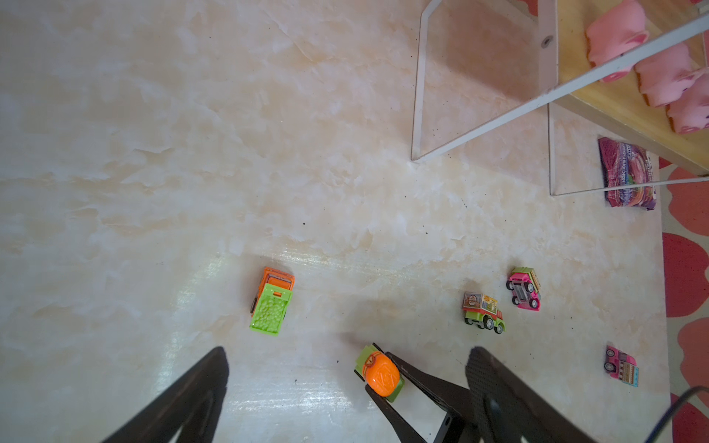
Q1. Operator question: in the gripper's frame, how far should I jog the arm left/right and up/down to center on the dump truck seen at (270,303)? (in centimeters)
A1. left: 6.5, down: 7.0

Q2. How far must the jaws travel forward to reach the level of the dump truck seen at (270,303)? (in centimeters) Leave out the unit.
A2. 9.8

